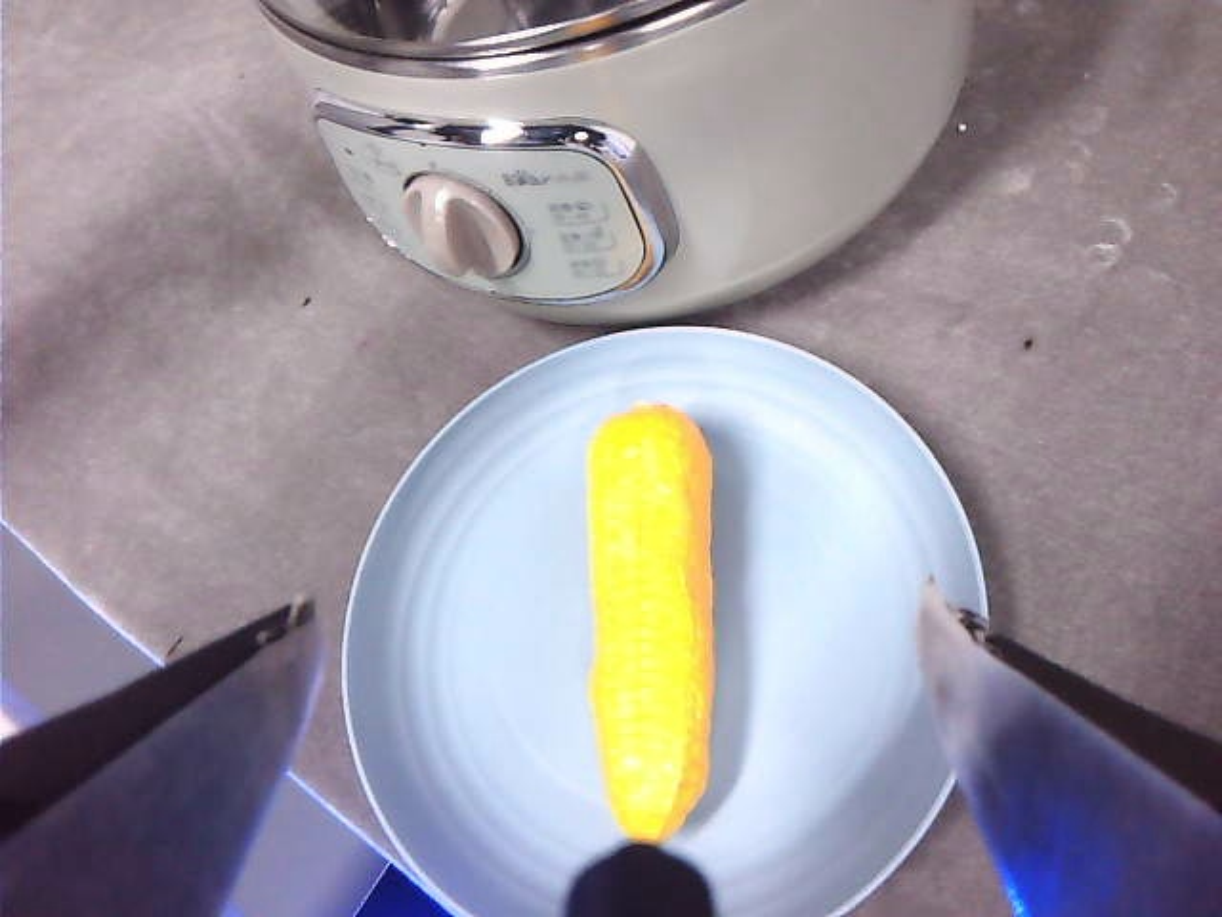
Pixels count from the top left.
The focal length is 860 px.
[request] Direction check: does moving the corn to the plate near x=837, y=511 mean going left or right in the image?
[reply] right
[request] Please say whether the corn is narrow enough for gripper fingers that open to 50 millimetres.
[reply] yes
